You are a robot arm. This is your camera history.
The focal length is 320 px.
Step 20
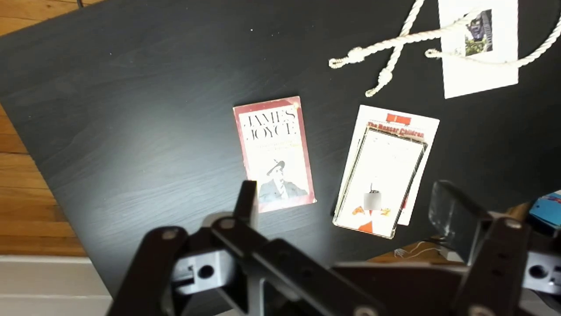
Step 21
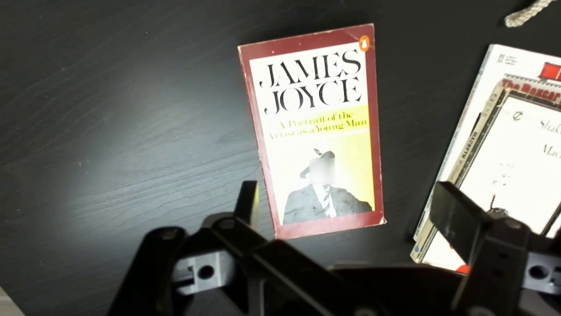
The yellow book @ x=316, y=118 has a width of 10.2 cm.
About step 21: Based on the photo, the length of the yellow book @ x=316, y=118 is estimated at 17.5 cm.
